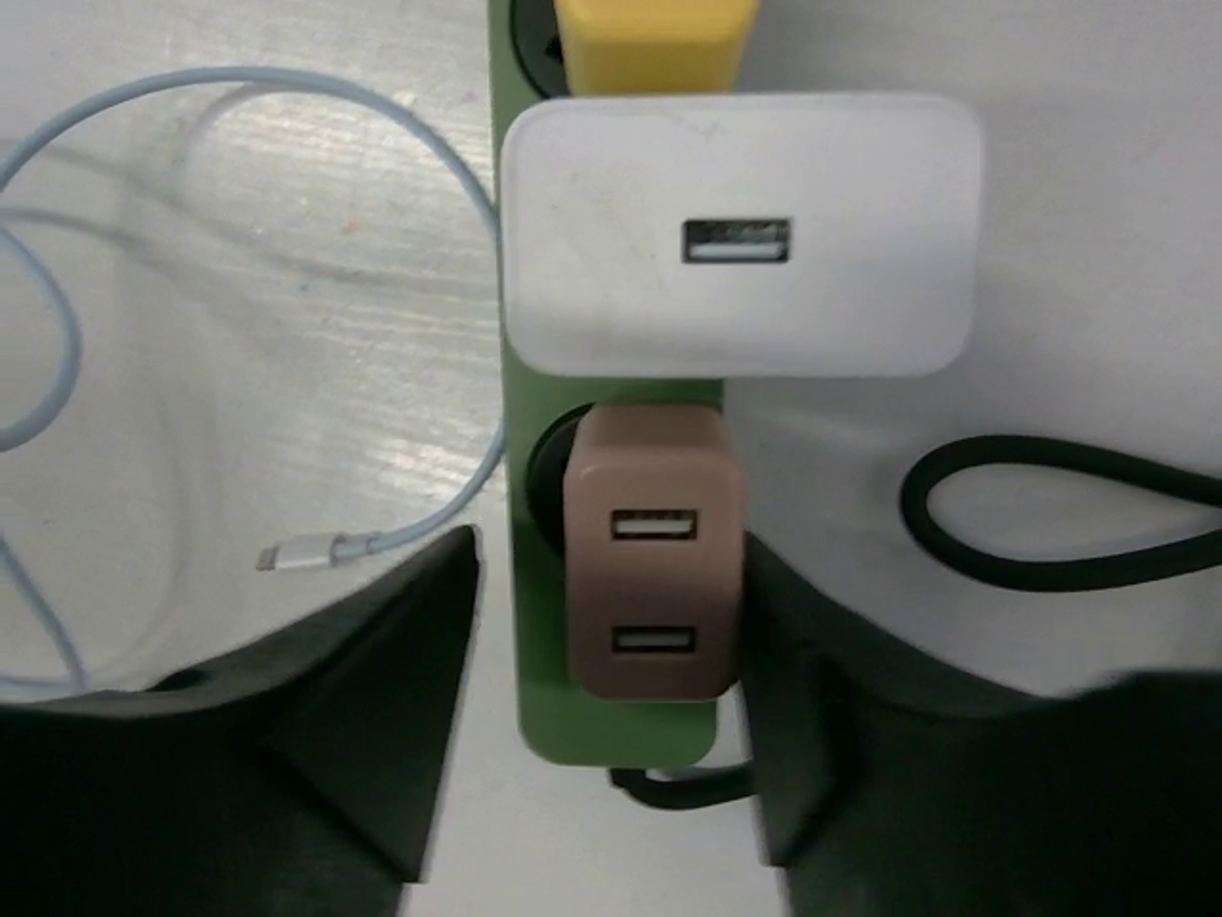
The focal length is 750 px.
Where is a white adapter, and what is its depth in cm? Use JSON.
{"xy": [694, 237], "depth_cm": 8.6}
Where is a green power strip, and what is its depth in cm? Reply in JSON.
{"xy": [569, 726], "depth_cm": 16.8}
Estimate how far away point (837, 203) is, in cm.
8.3
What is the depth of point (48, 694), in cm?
21.1
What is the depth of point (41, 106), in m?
0.177
